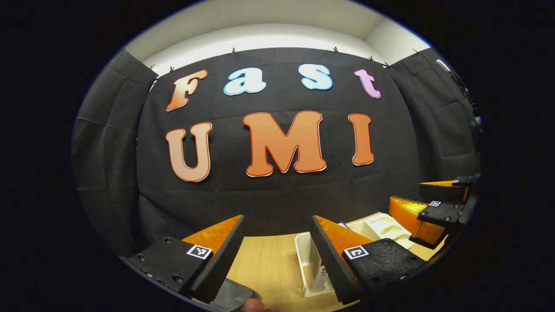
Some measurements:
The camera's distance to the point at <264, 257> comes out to 46.0 cm.
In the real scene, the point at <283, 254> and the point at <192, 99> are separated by 101.9 cm, point to point.
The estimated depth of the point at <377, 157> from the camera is 63.4 cm.
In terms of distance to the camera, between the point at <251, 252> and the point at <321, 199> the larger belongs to the point at <321, 199>.
